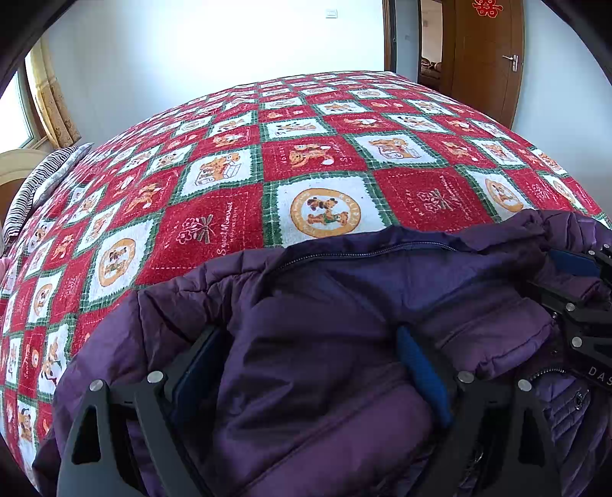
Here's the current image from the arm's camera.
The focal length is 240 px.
Q: Hey, which is nearer the camera, the point at (180, 368) or the purple padded jacket at (329, 306)?
A: The point at (180, 368).
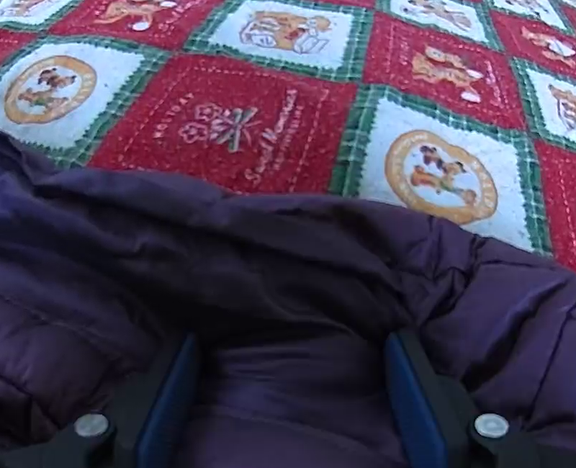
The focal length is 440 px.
Q: Hey, which is nearer the camera, the jacket at (284, 259) or the point at (50, 393)?
A: The point at (50, 393).
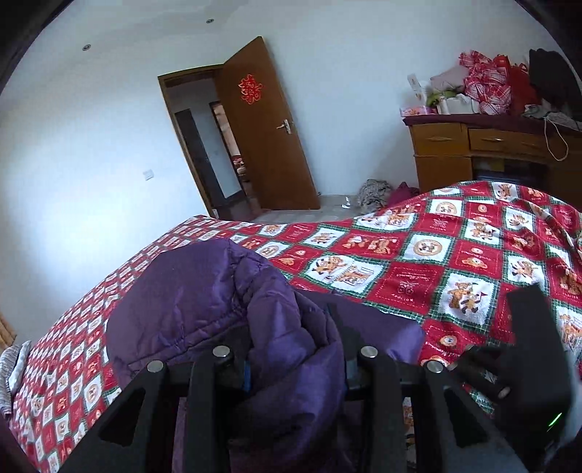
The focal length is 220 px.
Q: Hey, which is nearer the camera, the point at (426, 174) or the point at (350, 289)?
A: The point at (350, 289).
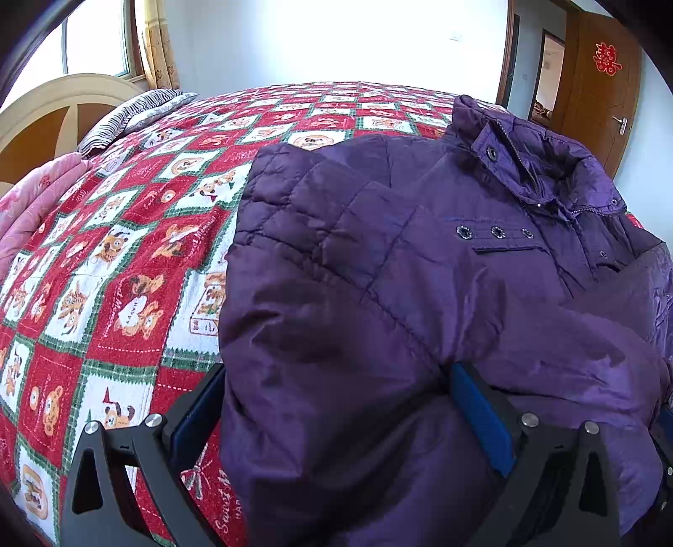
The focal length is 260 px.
Q: Hey, which is nearer the camera, the large purple quilted jacket at (420, 274) or the point at (191, 175)?
A: The large purple quilted jacket at (420, 274).
